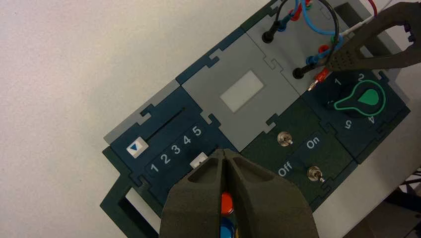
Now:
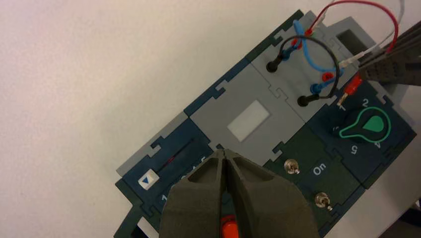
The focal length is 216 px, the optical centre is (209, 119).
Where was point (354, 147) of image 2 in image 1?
[348, 122]
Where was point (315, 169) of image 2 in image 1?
[309, 143]
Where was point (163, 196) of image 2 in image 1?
[152, 165]
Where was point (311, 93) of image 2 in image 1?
[307, 64]
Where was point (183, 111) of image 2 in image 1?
[175, 79]
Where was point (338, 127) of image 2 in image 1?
[333, 100]
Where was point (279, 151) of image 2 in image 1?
[273, 123]
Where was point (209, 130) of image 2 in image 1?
[202, 100]
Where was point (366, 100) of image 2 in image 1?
[362, 75]
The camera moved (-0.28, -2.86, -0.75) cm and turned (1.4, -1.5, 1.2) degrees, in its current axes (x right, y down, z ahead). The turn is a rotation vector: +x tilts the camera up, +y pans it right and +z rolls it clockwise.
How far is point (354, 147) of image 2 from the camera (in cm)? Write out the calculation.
Same point in image 1: (348, 122)
Lens distortion: small
With the camera's turn undone = (348, 122) rotated by (-1.4, 1.5, -1.2) degrees = (356, 124)
Disparity in y = 124 − 147 = -23 px
Pixels from centre = 124 − 119 = 5 px
Depth = (focal length × move down − pixels from centre × move ahead) / disparity = (216 × (-2.86) − 5 × (-0.75)) / (-23) = (-617.76 − (-3.75)) / (-23) = -614.01 / (-23) = 26.7 cm
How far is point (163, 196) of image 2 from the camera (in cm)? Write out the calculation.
Same point in image 1: (152, 165)
Lens distortion: small
With the camera's turn undone = (152, 165) rotated by (-1.4, 1.5, -1.2) degrees = (159, 171)
Disparity in y = 171 − 196 = -25 px
Pixels from centre = 171 − 119 = 52 px
Depth = (focal length × move down − pixels from centre × move ahead) / disparity = (216 × (-2.86) − 52 × (-0.75)) / (-25) = (-617.76 − (-39)) / (-25) = -578.76 / (-25) = 23.2 cm
